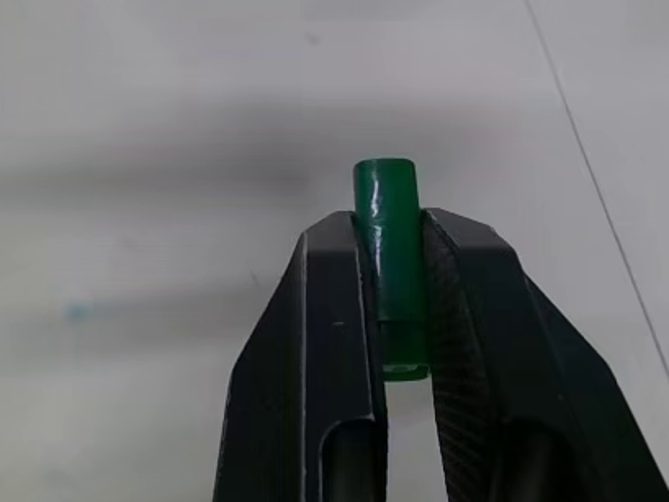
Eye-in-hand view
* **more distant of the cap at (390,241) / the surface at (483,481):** the cap at (390,241)
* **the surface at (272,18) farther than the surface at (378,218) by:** 127 mm
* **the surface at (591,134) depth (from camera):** 256 mm
